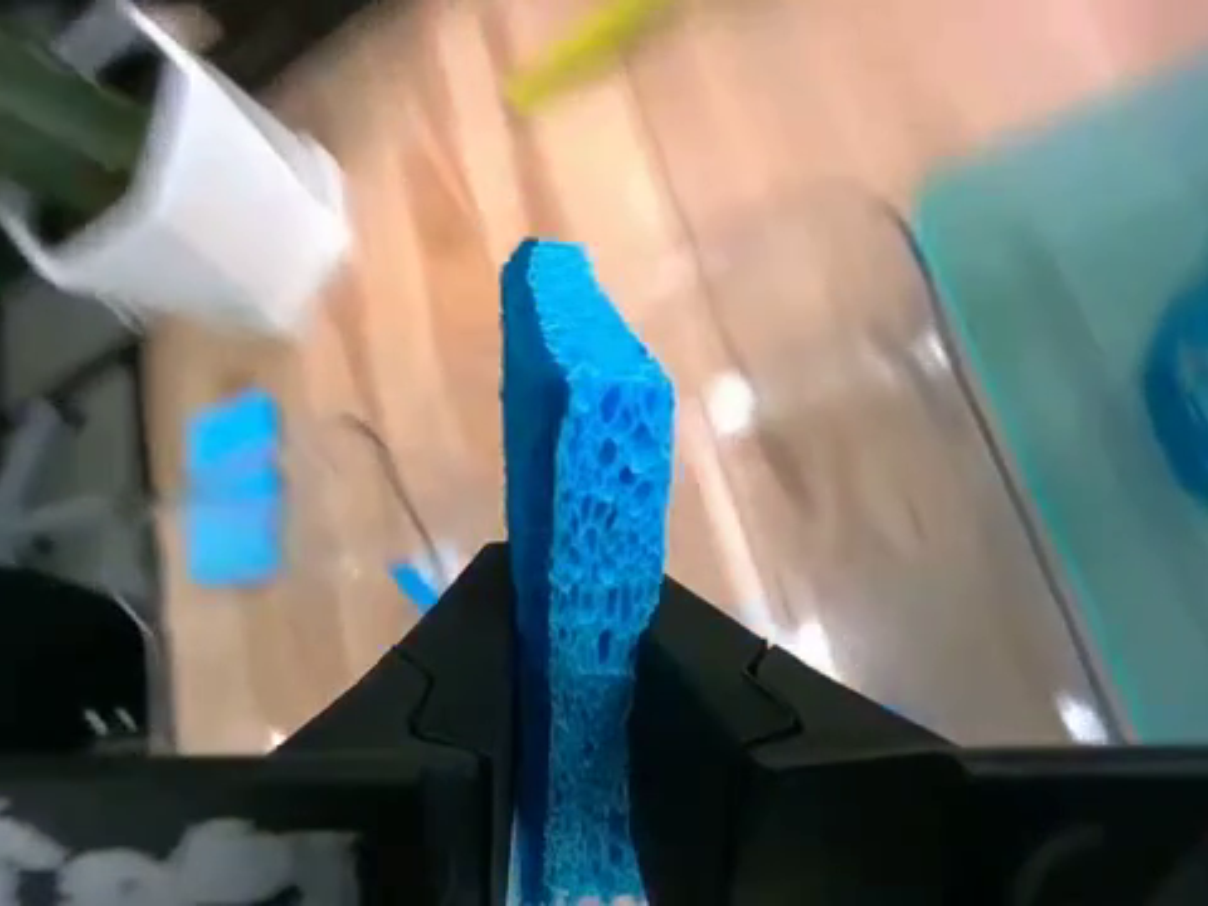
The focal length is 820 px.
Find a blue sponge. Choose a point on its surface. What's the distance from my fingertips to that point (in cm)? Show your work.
Where the fingertips would meet: at (574, 587), depth ≈ 10.9 cm
Blue sponge: at (585, 378), depth ≈ 7.4 cm
Forward = object depth - fingertip depth = 7.4 - 10.9 = -3.5 cm
Right of the fingertips ≈ -0.2 cm
Down from the fingertips ≈ -2.5 cm
Straight-line distance = √(forward² + right² + down²) = √((-3.5)² + (-0.2)² + (-2.5)²) = 4.3 cm
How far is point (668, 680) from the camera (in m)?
0.074
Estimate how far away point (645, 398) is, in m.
0.074
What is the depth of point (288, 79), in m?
0.554
